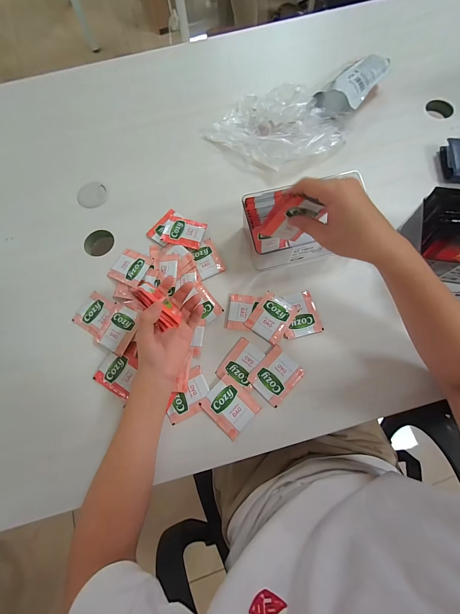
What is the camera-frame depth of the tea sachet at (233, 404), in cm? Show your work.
Edges: (212, 387), (247, 423)
True size across the line of sight ≈ 7.9 cm
Size in pixels = √((247 - 212)² + (423 - 387)²) = 50 px
Focal length ≈ 250 px
Depth = focal length · true size / size in pixels = 250 · 7.9 / 50 = 39.5 cm
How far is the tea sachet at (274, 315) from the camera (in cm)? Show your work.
Edges: (284, 300), (259, 336)
True size across the line of sight ≈ 7.6 cm
Size in pixels = √((284 - 259)² + (336 - 300)²) = 44 px
Depth = focal length · true size / size in pixels = 250 · 7.6 / 44 = 43.2 cm
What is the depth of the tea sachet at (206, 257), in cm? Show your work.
Edges: (203, 240), (218, 274)
True size across the line of sight ≈ 7.0 cm
Size in pixels = √((218 - 203)² + (274 - 240)²) = 37 px
Depth = focal length · true size / size in pixels = 250 · 7.0 / 37 = 47.3 cm
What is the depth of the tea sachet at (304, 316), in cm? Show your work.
Edges: (295, 294), (305, 336)
True size across the line of sight ≈ 7.6 cm
Size in pixels = √((305 - 295)² + (336 - 294)²) = 43 px
Depth = focal length · true size / size in pixels = 250 · 7.6 / 43 = 44.2 cm
